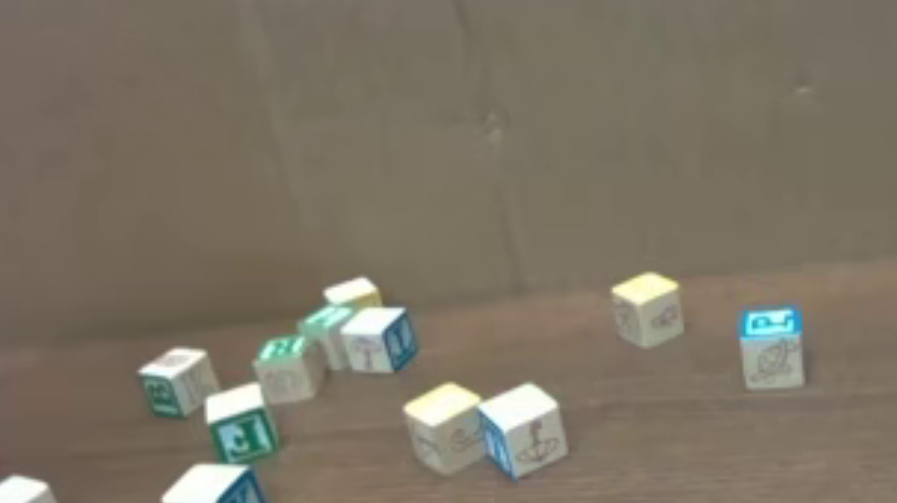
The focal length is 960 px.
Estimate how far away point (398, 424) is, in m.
0.525
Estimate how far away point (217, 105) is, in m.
0.637
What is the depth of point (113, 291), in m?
0.727
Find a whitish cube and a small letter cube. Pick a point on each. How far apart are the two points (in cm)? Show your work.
Whitish cube: at (525, 442), depth ≈ 45.2 cm
Small letter cube: at (442, 418), depth ≈ 46.4 cm
Difference in the image plane ≈ 4.2 cm
Depth difference = 46.4 - 45.2 = 1.2 cm
Distance = √(difference in the image plane² + depth difference²) = √(4.2² + 1.2²) = 4.4 cm
